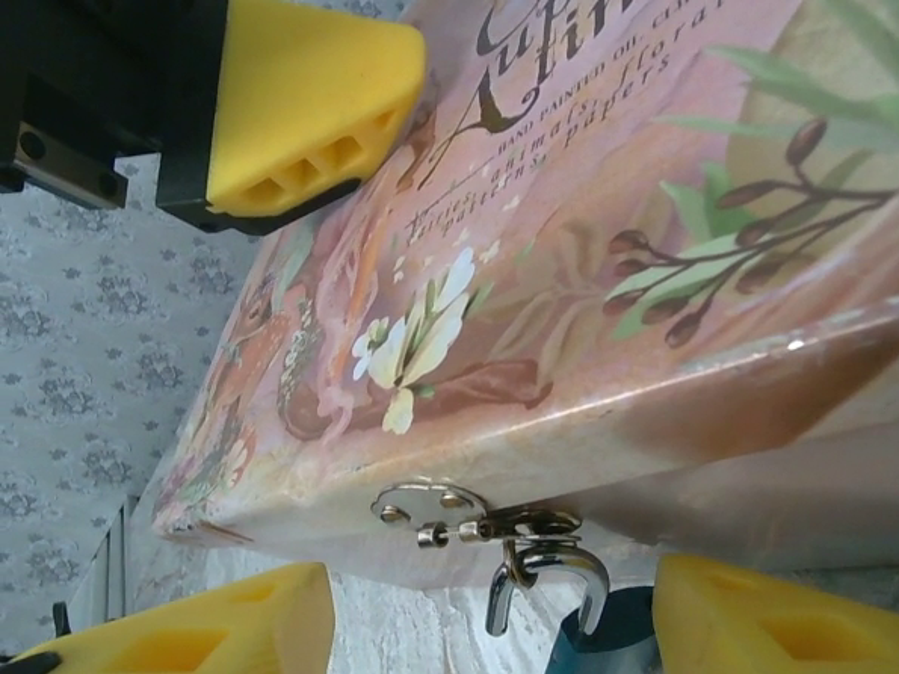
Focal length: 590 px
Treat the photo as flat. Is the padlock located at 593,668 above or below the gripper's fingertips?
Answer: below
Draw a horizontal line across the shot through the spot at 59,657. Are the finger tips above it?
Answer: yes
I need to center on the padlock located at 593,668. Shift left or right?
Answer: right
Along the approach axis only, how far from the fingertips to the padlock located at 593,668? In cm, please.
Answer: 0.9
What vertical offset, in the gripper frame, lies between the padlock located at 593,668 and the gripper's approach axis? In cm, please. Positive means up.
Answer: -3.1
